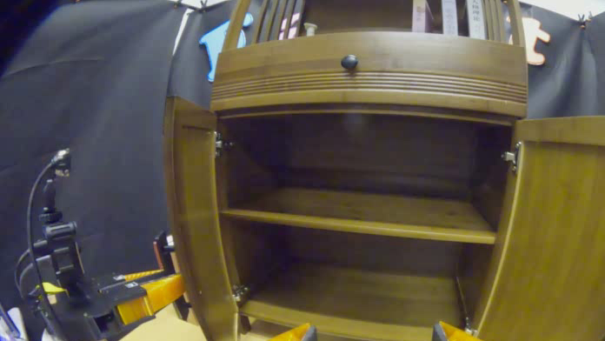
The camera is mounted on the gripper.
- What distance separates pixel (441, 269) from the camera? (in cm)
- That's 71.4 cm.
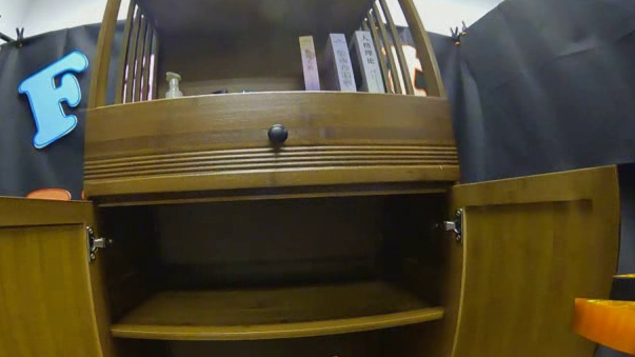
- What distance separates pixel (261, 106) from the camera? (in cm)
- That's 42.8 cm.
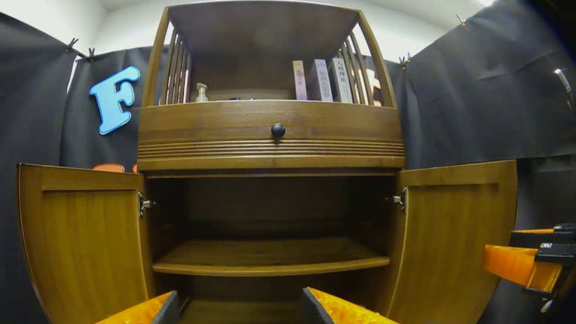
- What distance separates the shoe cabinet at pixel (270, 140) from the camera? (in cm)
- That's 42.5 cm.
